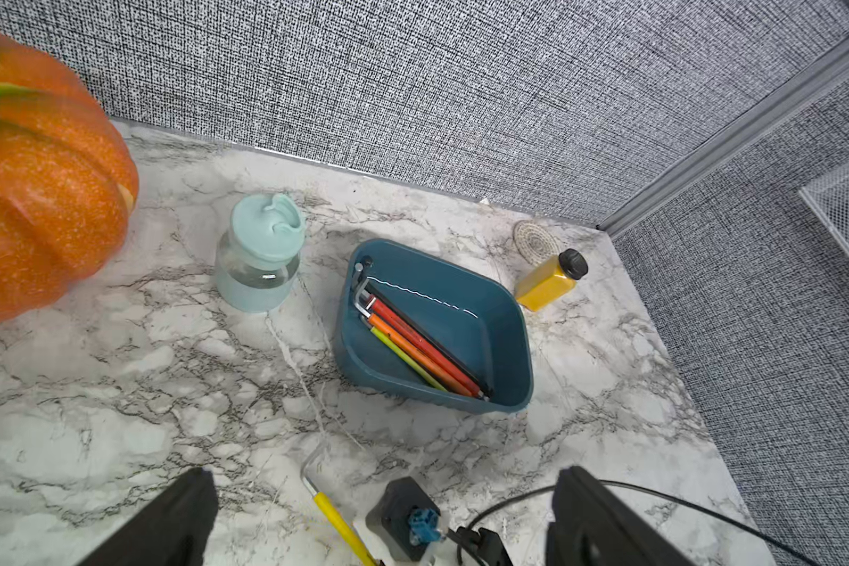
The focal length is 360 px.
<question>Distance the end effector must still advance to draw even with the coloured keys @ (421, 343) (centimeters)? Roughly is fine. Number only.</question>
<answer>30</answer>
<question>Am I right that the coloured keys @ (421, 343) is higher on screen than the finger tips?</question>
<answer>yes</answer>
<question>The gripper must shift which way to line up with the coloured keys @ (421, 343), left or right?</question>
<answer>right</answer>
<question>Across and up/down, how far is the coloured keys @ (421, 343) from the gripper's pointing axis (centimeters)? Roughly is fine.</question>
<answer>right by 5 and down by 17</answer>
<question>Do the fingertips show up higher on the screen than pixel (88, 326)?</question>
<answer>no</answer>
